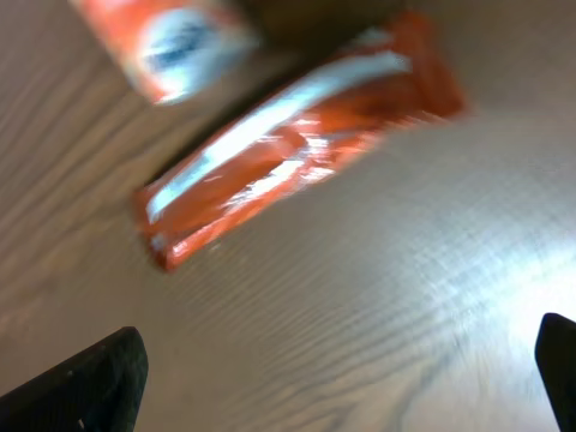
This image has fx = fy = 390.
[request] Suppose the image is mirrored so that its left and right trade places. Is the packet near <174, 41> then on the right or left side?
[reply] Right.
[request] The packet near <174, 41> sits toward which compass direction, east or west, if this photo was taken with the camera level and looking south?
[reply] East.
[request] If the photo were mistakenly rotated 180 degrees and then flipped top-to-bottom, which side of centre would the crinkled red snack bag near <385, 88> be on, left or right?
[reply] Left.
